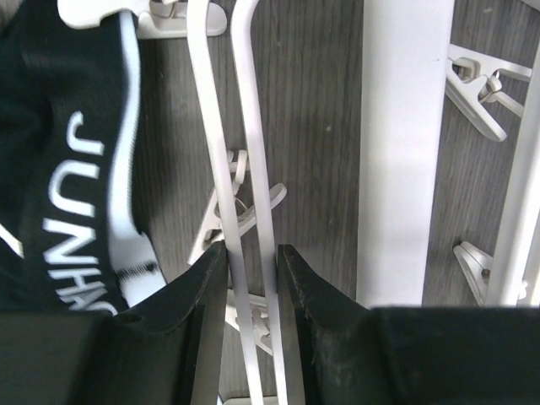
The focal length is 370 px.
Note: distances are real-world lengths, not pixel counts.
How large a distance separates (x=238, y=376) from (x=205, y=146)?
0.131 metres

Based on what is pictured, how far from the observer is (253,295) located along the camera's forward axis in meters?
0.185

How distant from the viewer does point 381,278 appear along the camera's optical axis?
0.480 ft

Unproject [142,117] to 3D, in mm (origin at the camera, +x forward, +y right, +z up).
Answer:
(150, -53, 35)

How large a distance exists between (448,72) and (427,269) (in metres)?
0.096

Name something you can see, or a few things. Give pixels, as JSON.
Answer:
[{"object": "hanger", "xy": [238, 193]}]

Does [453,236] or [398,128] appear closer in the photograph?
[398,128]

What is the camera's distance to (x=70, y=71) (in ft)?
0.385

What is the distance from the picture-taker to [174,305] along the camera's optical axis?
0.269 ft

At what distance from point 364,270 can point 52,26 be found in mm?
142

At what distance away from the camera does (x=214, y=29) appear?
141 millimetres

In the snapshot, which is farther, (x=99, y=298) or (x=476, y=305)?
(x=476, y=305)

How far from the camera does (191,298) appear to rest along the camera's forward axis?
87mm

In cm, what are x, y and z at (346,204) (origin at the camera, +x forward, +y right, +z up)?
(17.3, 3.6, -0.1)

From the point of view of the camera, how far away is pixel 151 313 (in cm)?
7.6

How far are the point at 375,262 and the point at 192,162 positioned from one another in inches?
3.42

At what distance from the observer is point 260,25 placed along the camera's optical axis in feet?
0.469

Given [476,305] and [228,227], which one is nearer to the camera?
[228,227]
